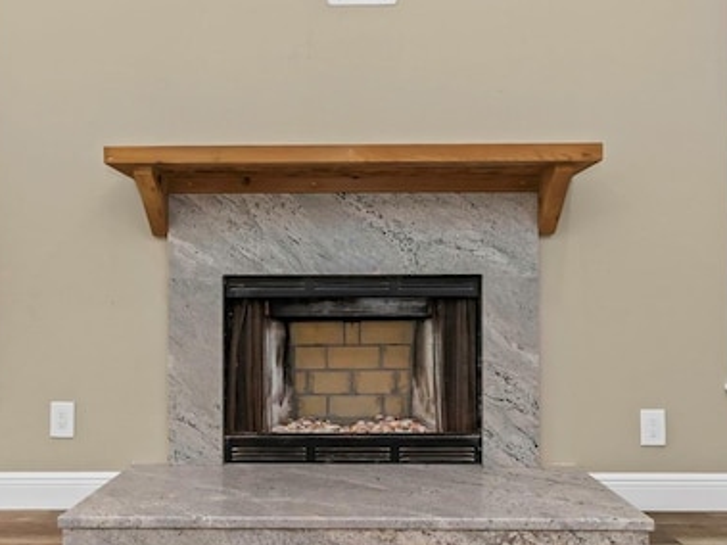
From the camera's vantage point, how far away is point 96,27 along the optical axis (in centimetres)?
302

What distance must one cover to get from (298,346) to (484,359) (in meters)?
0.67

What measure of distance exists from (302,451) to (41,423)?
36.9 inches

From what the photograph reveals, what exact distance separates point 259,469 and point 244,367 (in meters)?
0.37

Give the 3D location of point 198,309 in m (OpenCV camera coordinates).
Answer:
(-0.58, 0.13, 2.99)

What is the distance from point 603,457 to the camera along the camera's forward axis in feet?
9.81

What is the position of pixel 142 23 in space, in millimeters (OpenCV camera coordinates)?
(-785, -883, 3011)

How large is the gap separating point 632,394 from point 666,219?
63 cm

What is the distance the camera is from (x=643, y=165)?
300 cm

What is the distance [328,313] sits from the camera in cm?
303

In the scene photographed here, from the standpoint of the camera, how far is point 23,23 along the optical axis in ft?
9.88

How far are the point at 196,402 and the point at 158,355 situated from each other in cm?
21

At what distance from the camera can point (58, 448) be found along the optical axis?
9.81 feet

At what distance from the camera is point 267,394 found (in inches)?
119

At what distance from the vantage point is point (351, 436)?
2973mm

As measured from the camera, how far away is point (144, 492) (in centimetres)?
254

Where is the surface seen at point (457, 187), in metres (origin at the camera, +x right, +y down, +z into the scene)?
(0.33, -0.30, 2.98)

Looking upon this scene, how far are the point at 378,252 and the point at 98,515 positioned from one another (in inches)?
50.6
